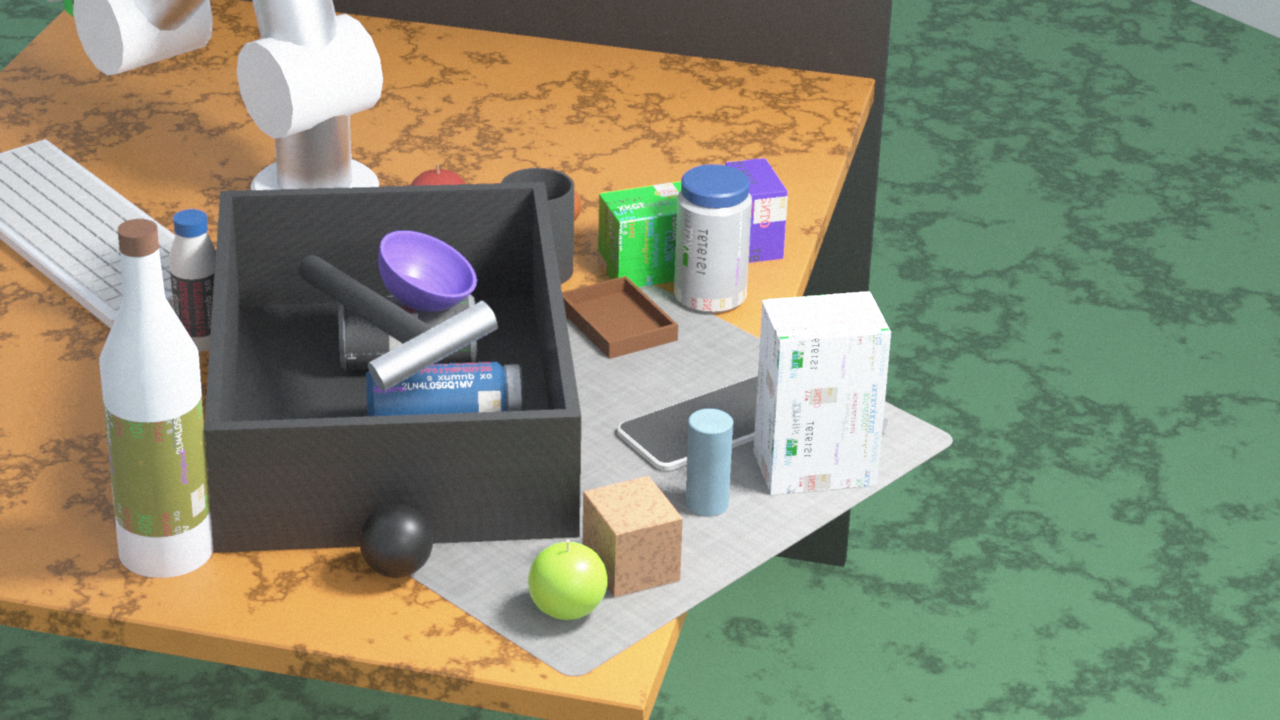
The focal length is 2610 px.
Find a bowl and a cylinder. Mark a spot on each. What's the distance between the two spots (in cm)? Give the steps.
Bowl: pixel (424, 271), depth ≈ 235.7 cm
Cylinder: pixel (708, 462), depth ≈ 216.0 cm
Gap across the image ≈ 30.1 cm
Depth gap = 235.7 - 216.0 = 19.7 cm
Distance = sqrt(gap across the image^2 + depth gap^2) = sqrt(30.1^2 + 19.7^2) = 36.0 cm
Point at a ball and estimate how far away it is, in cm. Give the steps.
Position in the image: (396, 541)
Edges: (396, 504), (396, 577)
Size in the image = 577 - 504 = 73 px
True size ≈ 5.8 cm
Depth = focal length * true size / size in the image = 2610 * 5.8 / 73 = 207.4 cm
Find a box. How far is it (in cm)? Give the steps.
Position in the image: (821, 392)
Edges: (816, 490), (827, 295)
Size in the image = sqrt((827 - 816)^2 + (490 - 295)^2) = 195 px
True size ≈ 16.8 cm
Depth = focal length * true size / size in the image = 2610 * 16.8 / 195 = 224.9 cm
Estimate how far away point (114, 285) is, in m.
2.458
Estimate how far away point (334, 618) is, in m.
2.061
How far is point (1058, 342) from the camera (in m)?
3.741
